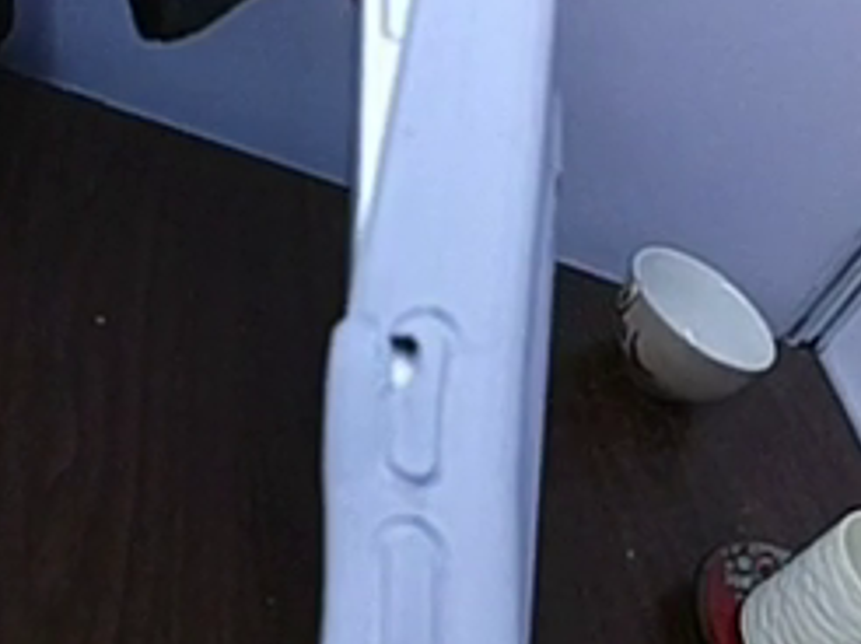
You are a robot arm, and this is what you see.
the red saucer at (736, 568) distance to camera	66.1 centimeters.
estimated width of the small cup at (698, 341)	10.3 centimeters.
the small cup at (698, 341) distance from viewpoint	73.4 centimeters.
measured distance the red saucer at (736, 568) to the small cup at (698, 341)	14.9 centimeters.
